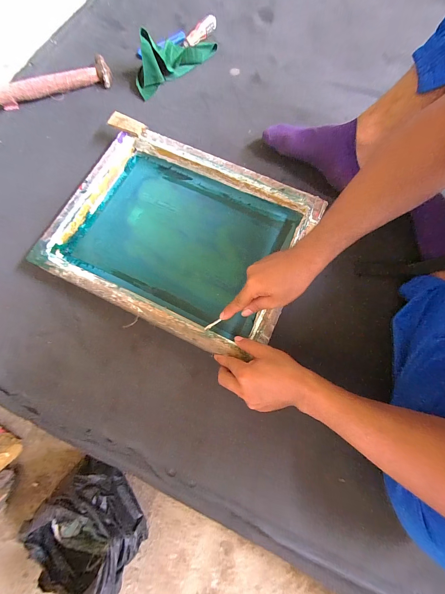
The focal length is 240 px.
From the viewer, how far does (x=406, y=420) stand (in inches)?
10.92

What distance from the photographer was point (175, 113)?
1.854ft

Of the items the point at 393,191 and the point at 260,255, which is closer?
the point at 393,191

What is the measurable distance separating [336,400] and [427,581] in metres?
0.31

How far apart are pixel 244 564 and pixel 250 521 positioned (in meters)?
0.12

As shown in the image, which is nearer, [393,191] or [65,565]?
[393,191]

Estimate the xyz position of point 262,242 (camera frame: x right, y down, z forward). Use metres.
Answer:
(0.081, -0.111, 0.497)

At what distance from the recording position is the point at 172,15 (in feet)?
2.07

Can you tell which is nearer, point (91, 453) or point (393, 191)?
point (393, 191)

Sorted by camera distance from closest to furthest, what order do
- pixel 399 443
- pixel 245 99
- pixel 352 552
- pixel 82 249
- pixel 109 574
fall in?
pixel 399 443
pixel 109 574
pixel 352 552
pixel 82 249
pixel 245 99

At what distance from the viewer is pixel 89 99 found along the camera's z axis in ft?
1.86

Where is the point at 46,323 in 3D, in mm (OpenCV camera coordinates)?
(-320, 48, 441)

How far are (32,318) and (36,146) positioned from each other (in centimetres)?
39.2

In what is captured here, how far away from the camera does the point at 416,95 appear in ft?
1.23

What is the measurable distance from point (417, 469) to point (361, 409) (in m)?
0.07

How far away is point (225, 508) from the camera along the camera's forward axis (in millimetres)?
372

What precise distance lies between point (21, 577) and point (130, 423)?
323 mm

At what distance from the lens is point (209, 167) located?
19.75 inches

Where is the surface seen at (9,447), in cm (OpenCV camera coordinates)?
(-37.0, 26.1, 42.0)

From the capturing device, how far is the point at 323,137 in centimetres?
46.6

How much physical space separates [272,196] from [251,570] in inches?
26.41

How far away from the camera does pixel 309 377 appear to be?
33.6 centimetres

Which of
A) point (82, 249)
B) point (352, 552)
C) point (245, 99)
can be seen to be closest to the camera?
point (352, 552)
